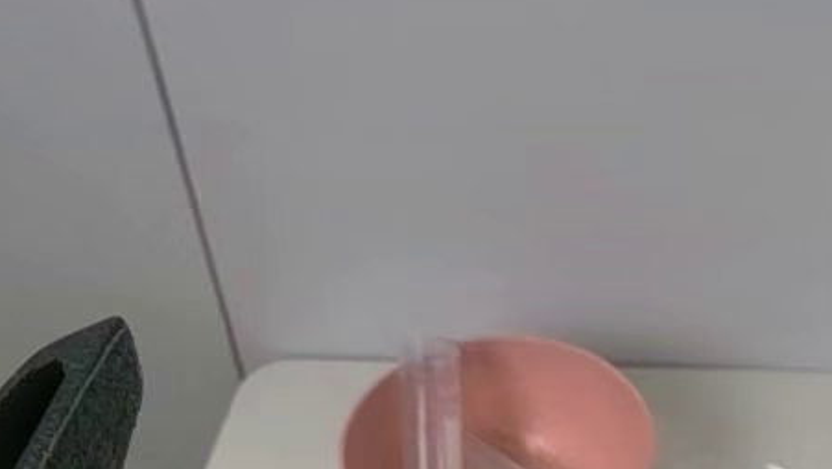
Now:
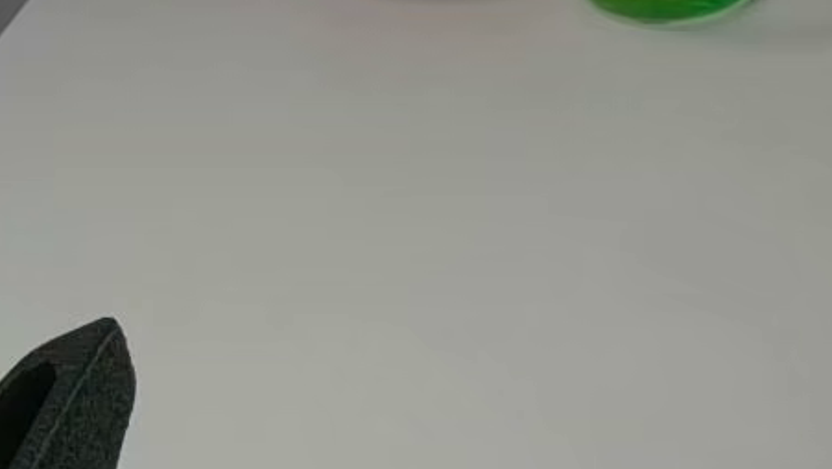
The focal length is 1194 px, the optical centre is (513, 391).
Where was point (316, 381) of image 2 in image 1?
out of view
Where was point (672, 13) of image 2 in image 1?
out of view
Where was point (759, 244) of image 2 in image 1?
out of view
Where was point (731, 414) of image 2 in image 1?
out of view
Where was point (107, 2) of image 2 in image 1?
out of view
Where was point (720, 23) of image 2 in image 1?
out of view
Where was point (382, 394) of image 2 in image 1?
out of view
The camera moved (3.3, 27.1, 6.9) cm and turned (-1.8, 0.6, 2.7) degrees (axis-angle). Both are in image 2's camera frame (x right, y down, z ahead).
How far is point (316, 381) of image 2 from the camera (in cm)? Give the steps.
In image 1: out of view, so can't triangulate
Depth ≈ 33.2 cm
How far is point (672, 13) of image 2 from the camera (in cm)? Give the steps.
In image 1: out of view, so can't triangulate
Depth ≈ 45.4 cm
